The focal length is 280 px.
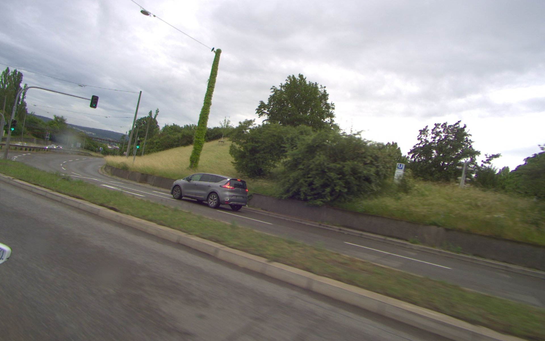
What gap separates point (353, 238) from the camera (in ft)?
36.8

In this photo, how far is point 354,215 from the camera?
13.4m

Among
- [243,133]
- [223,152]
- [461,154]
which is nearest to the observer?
[243,133]

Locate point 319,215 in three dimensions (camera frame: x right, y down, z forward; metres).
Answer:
(2.33, 1.82, 14.36)

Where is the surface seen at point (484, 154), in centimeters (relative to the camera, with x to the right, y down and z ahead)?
(2920, -313, 3879)

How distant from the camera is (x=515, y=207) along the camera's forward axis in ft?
41.1

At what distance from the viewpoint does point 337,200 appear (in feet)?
47.8

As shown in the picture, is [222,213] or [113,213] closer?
[113,213]

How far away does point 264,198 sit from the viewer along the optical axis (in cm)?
1638

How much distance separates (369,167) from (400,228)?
13.7 feet

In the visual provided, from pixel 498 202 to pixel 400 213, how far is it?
12.5 feet

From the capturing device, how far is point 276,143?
20562 mm

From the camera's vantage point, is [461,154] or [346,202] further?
[461,154]

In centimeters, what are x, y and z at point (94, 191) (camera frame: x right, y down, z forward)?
(-627, 47, 981)

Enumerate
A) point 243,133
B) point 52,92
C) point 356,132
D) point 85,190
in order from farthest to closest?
point 52,92 → point 243,133 → point 356,132 → point 85,190

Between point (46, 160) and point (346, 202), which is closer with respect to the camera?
point (346, 202)

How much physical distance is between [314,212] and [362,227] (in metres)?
2.54

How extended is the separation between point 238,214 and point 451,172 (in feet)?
117

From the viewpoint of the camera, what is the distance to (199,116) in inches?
925

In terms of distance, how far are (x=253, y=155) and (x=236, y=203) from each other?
22.4 ft

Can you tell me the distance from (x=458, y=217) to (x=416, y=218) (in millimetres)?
1587

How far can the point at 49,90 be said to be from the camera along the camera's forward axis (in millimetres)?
22094

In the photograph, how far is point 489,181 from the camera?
1387 inches
